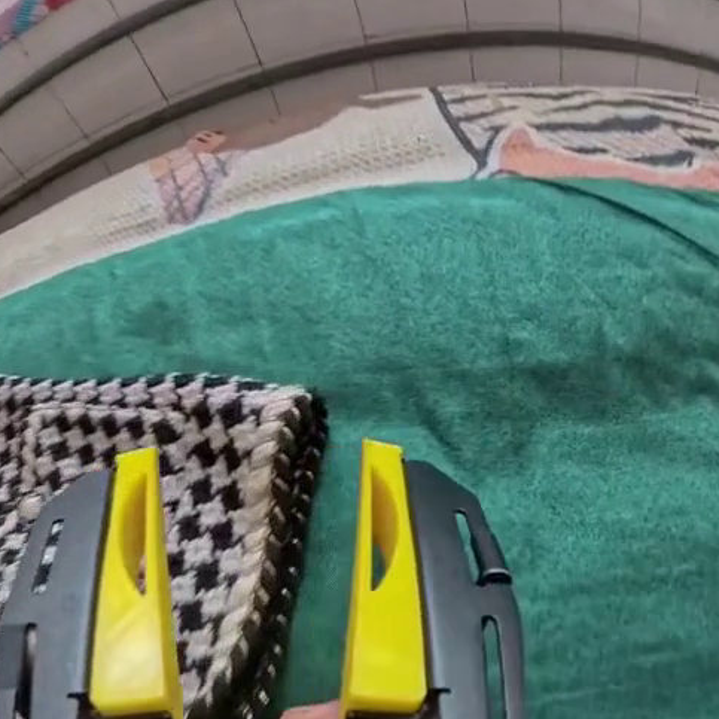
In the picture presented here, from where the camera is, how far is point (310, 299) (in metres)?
0.235

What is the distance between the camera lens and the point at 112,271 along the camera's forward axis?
0.961 feet

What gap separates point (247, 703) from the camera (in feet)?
0.347

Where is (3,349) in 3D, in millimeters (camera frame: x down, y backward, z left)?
(-26, -262, 287)

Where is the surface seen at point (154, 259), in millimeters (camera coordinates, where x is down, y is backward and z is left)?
(-82, -289, 149)

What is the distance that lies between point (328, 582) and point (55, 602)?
11.7 centimetres

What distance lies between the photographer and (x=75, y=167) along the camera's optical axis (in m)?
0.855

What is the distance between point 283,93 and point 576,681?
43.03 inches

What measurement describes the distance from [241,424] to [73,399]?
4.44 inches

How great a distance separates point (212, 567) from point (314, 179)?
0.318 metres

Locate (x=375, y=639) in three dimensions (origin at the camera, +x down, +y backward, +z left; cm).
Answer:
(4.7, -6.1, -0.5)

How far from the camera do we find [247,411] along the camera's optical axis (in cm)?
15.7

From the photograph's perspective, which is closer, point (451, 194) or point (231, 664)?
point (231, 664)

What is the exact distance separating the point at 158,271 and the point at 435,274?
0.614 ft

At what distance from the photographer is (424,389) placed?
20.1cm

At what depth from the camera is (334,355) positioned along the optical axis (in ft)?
0.704

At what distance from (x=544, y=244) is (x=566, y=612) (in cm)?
19.6

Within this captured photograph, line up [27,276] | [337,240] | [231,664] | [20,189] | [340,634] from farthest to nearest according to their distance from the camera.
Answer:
[20,189]
[27,276]
[337,240]
[340,634]
[231,664]

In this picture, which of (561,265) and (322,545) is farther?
(561,265)

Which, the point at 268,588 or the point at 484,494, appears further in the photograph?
the point at 484,494

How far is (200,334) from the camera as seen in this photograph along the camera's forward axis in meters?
0.234

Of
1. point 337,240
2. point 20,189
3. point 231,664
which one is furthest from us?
point 20,189

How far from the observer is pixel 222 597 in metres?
0.122
